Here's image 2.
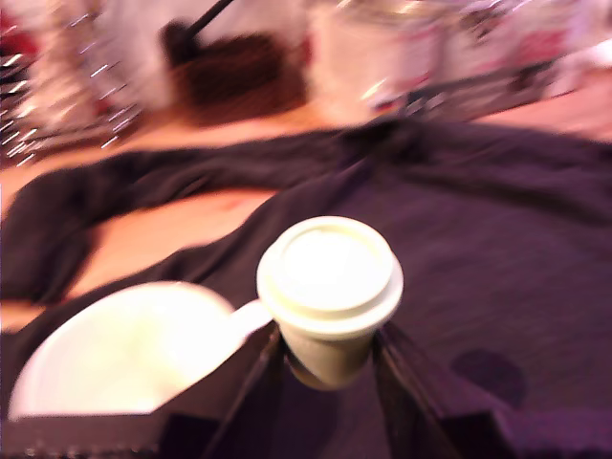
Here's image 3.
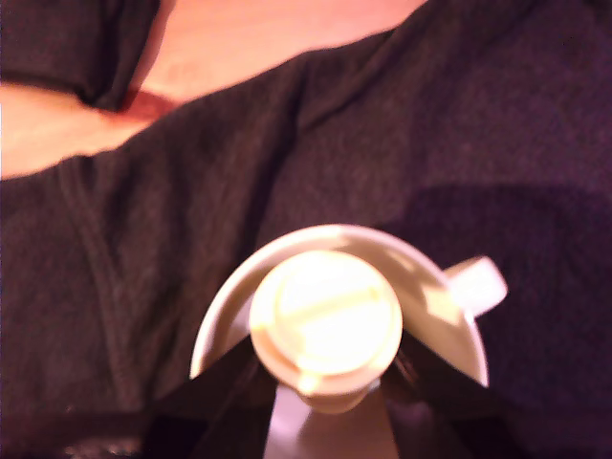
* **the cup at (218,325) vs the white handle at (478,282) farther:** the white handle
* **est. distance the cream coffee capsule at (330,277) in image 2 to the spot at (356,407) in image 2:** 151 mm
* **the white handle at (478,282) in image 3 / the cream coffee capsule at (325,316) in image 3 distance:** 69 mm
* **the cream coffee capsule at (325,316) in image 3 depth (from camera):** 95 mm
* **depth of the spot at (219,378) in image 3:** 91 mm
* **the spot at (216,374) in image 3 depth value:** 92 mm
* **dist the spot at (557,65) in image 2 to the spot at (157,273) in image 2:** 518 mm
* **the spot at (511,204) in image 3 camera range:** 221 mm
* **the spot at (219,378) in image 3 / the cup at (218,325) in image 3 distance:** 32 mm
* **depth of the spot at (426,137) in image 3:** 223 mm
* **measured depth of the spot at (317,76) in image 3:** 219 mm
